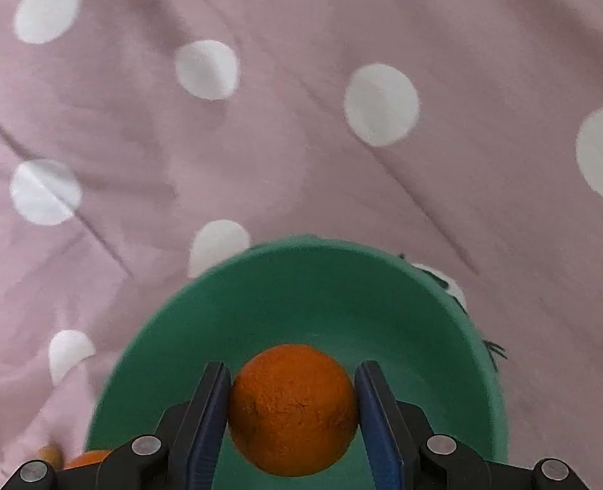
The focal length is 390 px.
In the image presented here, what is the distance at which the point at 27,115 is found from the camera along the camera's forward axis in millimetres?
275

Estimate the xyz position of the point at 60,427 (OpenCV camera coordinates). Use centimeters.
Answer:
(-23.3, 17.3, 29.5)

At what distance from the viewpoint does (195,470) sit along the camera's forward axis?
6.9 cm

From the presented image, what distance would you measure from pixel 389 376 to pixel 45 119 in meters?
0.346

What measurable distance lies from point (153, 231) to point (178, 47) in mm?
185

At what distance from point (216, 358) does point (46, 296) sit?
0.755ft

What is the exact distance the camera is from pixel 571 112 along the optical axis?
0.216m

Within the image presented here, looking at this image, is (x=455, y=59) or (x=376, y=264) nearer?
(x=376, y=264)

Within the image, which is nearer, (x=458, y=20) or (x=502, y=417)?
(x=502, y=417)

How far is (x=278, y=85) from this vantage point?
1.122ft

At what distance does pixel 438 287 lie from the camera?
0.467ft

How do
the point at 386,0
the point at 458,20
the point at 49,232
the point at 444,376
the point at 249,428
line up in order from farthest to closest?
the point at 49,232 > the point at 386,0 > the point at 458,20 > the point at 444,376 > the point at 249,428

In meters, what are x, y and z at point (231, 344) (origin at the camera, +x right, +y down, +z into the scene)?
(-0.044, 0.062, 0.237)

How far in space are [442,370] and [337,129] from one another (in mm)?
227

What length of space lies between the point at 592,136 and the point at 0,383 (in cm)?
61.4

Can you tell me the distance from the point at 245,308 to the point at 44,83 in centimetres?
27.5

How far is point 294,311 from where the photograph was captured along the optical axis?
227mm

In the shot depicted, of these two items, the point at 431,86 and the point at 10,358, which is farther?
the point at 10,358

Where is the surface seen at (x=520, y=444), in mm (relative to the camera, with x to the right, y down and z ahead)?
(120, 106, 167)

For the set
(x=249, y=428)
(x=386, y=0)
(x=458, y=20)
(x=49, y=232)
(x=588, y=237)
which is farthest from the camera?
(x=49, y=232)

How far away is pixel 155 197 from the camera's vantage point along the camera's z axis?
36.1cm

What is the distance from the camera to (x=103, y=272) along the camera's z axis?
35.5 cm

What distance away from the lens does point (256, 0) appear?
317 mm
